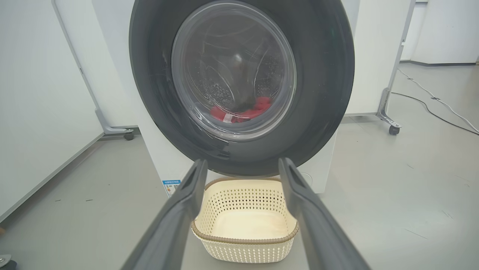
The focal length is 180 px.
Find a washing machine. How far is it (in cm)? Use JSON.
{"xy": [235, 68], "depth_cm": 50.0}
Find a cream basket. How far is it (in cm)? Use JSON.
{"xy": [245, 227], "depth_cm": 59.4}
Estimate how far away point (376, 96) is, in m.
1.066
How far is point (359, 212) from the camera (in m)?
0.618
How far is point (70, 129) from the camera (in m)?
0.910
